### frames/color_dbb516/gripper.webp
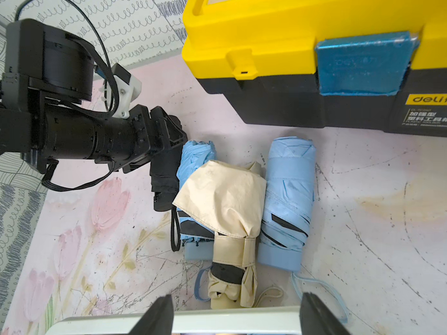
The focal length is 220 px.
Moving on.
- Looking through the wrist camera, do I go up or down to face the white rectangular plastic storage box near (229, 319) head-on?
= down
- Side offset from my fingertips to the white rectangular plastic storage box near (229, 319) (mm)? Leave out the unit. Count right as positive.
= -4
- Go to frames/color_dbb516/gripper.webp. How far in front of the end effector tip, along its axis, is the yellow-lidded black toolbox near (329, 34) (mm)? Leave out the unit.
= 136
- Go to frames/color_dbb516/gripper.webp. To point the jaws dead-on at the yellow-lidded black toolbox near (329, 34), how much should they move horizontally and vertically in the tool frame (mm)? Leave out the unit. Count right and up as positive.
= (+73, +109)
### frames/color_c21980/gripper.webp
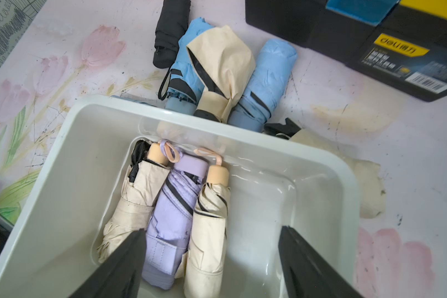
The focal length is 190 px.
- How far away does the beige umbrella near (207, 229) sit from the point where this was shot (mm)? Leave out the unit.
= 226
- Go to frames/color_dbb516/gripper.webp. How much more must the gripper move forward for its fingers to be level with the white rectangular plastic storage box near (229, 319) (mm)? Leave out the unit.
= 33
